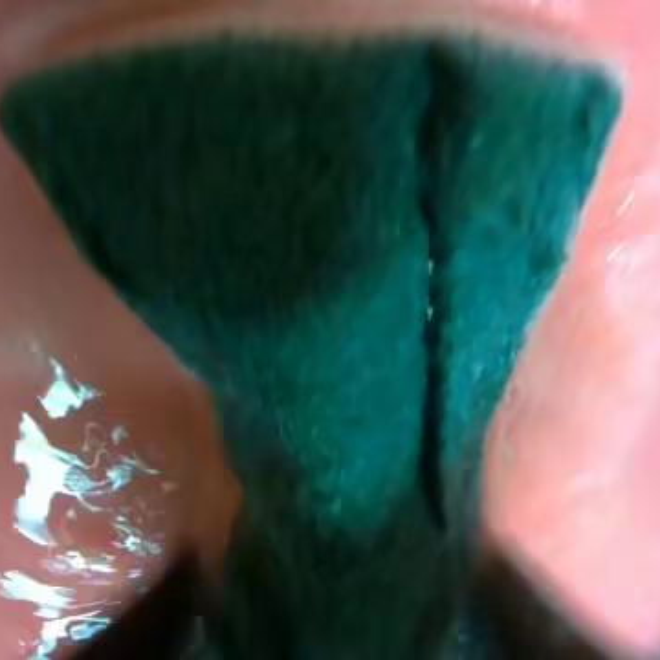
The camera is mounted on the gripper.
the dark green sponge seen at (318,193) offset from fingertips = Left: 2 mm, then up: 58 mm, then back: 10 mm
